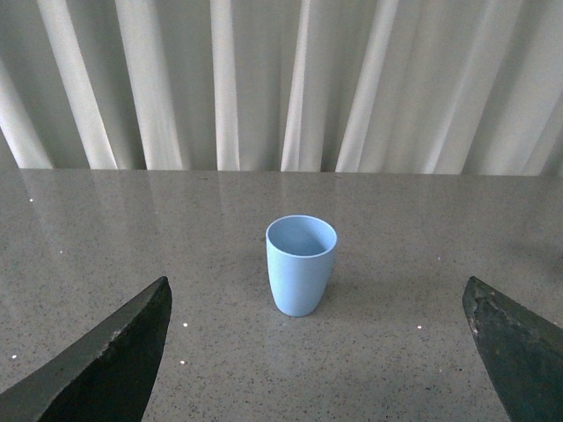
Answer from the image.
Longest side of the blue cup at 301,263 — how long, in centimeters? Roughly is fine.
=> Roughly 12 centimeters at its longest.
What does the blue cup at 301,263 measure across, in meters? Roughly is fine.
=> About 0.07 meters, judging by the image.
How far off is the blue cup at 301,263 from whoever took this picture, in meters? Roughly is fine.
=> 0.36 meters, roughly.
